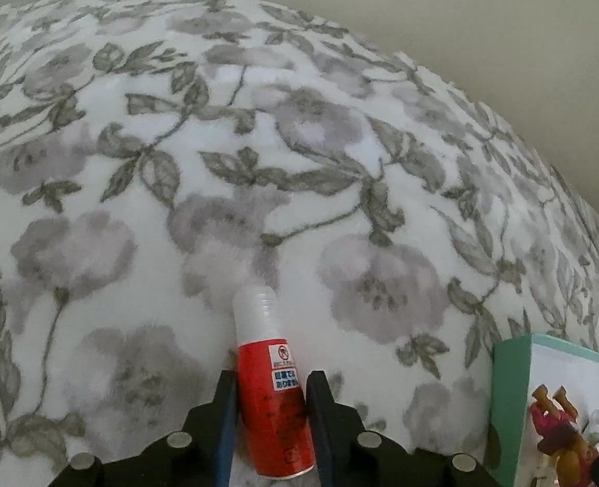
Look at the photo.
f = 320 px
Does this frame include the small red bottle?
Answer: Yes
Based on this photo, what's the distance between the point at (344, 262) and the point at (51, 479)? Answer in metres. Leave out the unit.
Answer: 0.174
What's the z-distance of the point at (303, 181) from the camera? Answer in metres. Leave out the unit.
Answer: 0.172
